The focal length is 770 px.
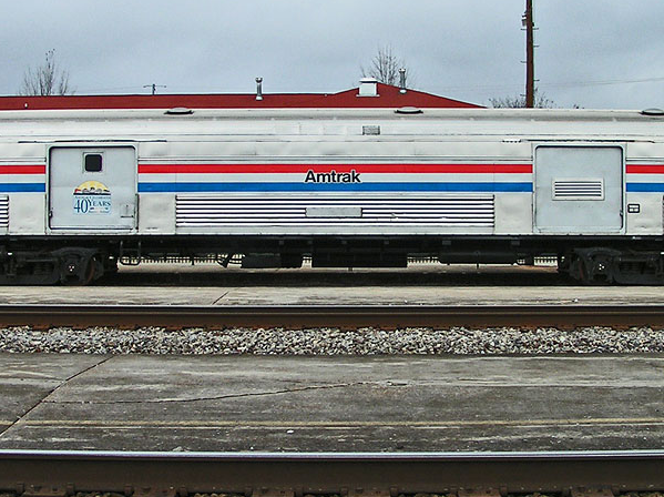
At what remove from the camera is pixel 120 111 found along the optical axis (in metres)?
15.9

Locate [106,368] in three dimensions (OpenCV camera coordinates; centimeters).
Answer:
(-240, 128, 833)

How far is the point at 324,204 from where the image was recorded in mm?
15647

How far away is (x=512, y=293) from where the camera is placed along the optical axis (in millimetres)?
14496

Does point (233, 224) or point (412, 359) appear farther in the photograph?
point (233, 224)

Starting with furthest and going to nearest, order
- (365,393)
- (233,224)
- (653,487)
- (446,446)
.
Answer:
(233,224), (365,393), (446,446), (653,487)

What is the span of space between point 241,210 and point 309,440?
33.6 ft

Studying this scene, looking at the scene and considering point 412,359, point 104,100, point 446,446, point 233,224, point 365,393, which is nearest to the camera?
point 446,446

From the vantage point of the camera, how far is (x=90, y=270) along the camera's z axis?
1629cm

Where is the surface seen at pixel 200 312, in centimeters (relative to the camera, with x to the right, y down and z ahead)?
(-190, 92, 1120)

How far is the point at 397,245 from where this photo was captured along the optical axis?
1596cm

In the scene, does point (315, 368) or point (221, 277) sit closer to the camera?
point (315, 368)

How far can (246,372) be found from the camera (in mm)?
8126

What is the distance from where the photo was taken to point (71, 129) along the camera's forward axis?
15.7 meters

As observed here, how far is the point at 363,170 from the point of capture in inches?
614

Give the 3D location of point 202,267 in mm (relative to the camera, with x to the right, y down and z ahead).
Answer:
(-3553, 527, 21240)

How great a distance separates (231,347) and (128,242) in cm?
749

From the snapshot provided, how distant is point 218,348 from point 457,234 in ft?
24.5

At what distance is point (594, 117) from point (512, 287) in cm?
388

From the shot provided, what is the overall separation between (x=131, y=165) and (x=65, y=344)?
6840 millimetres

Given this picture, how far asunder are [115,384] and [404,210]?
8975mm

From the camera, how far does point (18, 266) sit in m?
16.1

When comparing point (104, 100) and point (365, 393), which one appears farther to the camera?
point (104, 100)
